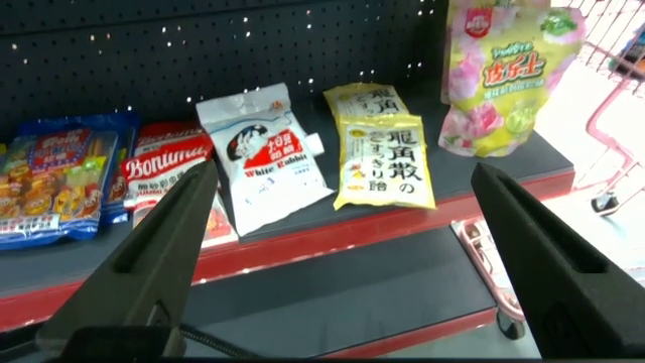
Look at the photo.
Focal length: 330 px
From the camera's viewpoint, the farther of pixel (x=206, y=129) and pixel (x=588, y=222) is pixel (x=588, y=222).
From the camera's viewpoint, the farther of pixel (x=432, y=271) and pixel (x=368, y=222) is pixel (x=432, y=271).
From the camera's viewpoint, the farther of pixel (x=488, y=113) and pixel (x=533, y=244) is pixel (x=488, y=113).
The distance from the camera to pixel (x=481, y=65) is 17 in.
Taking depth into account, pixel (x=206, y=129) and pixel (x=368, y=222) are 11 in apart.
